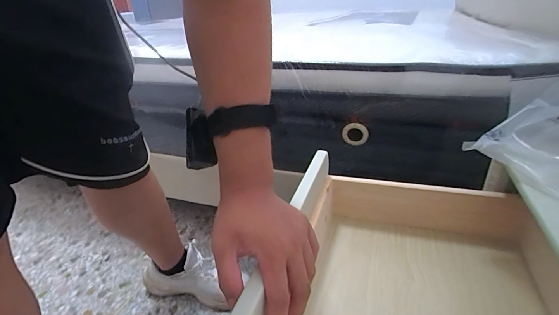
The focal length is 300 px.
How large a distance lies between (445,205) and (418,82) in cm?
29.0

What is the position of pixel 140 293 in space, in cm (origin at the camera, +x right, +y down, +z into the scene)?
(-37.0, 36.1, 80.7)

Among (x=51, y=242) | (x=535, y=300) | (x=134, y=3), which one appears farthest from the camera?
(x=51, y=242)

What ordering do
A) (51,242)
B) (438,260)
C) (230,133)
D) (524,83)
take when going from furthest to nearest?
(51,242) → (524,83) → (438,260) → (230,133)

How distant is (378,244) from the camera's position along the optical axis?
46.6 cm

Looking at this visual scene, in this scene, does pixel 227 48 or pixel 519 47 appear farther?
pixel 519 47

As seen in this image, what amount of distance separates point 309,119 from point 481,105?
1.129 feet

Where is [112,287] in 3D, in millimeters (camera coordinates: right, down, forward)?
(-455, 352, 827)

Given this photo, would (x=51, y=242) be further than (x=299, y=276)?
Yes

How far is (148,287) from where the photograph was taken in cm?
79.0

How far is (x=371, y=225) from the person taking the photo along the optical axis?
1.664ft

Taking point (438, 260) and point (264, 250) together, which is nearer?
point (264, 250)

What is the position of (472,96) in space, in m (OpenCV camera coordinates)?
(0.388, -0.121, 0.610)

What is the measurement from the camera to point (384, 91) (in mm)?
673

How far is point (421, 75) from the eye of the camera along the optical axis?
2.063 feet

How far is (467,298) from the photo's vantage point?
37.9cm

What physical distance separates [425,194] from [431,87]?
0.283m

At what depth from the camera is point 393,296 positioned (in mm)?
389

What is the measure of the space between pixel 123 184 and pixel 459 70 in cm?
67.6

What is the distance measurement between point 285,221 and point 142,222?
40.2cm

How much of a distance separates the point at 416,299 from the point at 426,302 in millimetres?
11

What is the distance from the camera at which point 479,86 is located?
1.975 ft

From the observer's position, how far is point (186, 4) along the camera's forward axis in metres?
0.314
